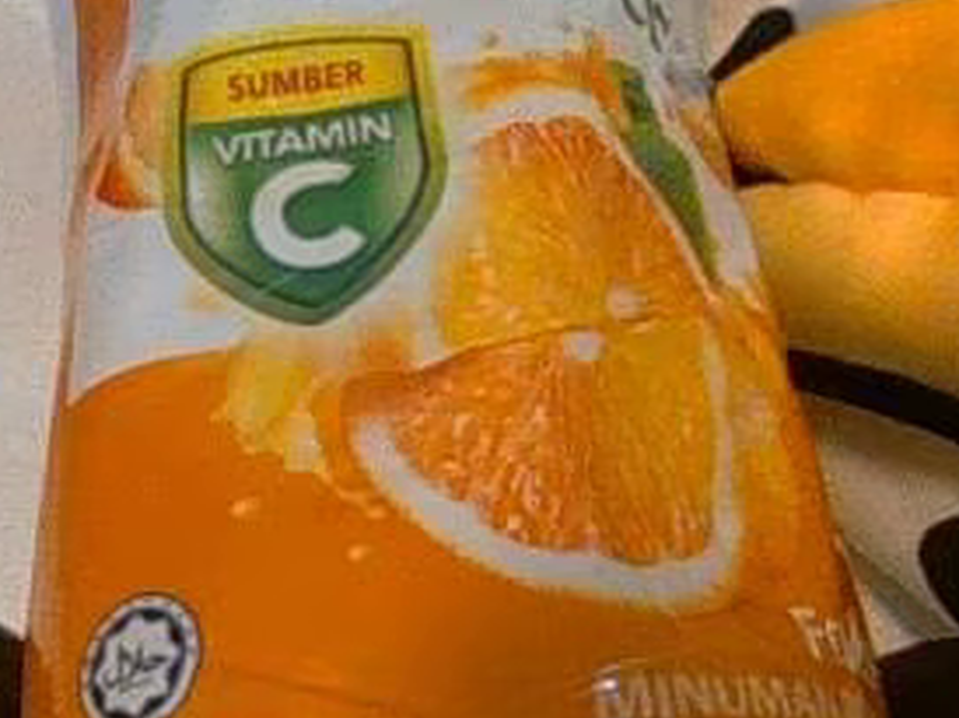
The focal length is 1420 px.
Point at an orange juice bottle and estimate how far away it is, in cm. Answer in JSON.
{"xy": [432, 450], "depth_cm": 7.6}
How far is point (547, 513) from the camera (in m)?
0.075
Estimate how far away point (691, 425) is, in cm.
7.9
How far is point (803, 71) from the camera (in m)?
0.113
